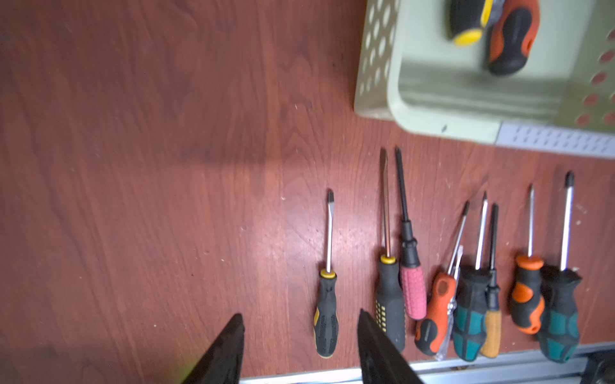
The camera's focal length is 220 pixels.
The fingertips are 11.5 cm off the tabletop.
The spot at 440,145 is 0.0 cm above the tabletop.
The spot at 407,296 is 1.6 cm above the tabletop.
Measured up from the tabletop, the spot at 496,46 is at 1.7 cm.
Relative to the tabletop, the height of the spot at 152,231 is 0.0 cm.
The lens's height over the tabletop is 19.5 cm.
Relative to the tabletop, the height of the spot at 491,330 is 2.2 cm.
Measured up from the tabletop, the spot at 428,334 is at 2.1 cm.
